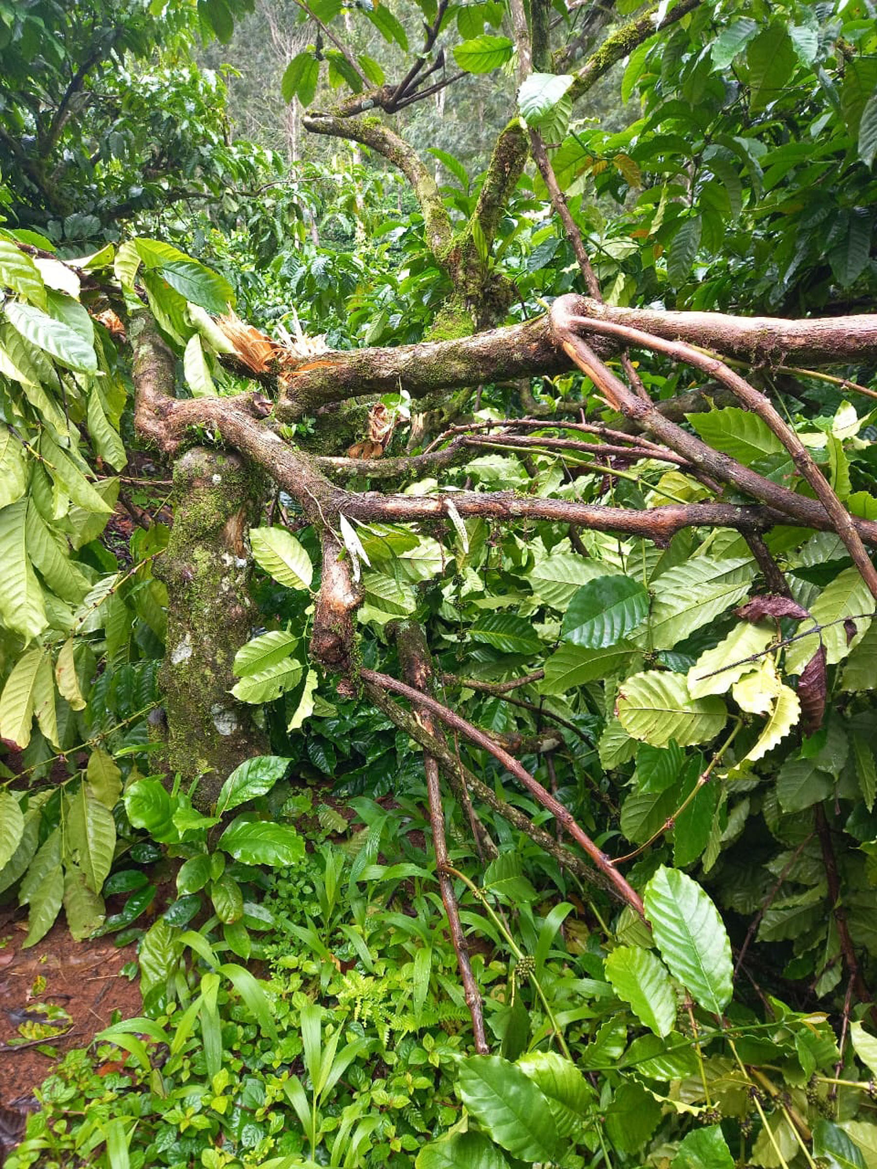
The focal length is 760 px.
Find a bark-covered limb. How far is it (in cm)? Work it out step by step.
Position in the image: (199, 583)
Edges: (143, 310), (213, 801)
Span in pixels = √((213 − 143)² + (801 − 310)²) = 496 px
True span ≈ 71.2 cm
Depth = focal length × true span / span in pixels = 760 × 71.2 / 496 = 109.1 cm
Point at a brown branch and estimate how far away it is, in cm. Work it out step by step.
Position in the image: (430, 764)
Edges: (406, 621), (480, 1052)
Span in pixels = √((480 − 406)² + (1052 − 621)²) = 437 px
True span ≈ 60.5 cm
Depth = focal length × true span / span in pixels = 760 × 60.5 / 437 = 105.2 cm
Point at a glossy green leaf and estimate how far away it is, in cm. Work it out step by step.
Position in the image: (690, 938)
Edges: (659, 868), (723, 1010)
Span in pixels = √((723 − 659)² + (1010 − 868)²) = 156 px
True span ≈ 14.9 cm
Depth = focal length × true span / span in pixels = 760 × 14.9 / 156 = 72.6 cm
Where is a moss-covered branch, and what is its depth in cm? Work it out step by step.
Position in the image: (400, 160)
Edges: (329, 114), (453, 236)
Span in pixels = √((453 − 329)² + (236 − 114)²) = 174 px
True span ≈ 41.7 cm
Depth = focal length × true span / span in pixels = 760 × 41.7 / 174 = 182.1 cm
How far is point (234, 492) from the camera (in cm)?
111.1
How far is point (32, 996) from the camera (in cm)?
101.2
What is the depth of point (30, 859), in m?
1.10
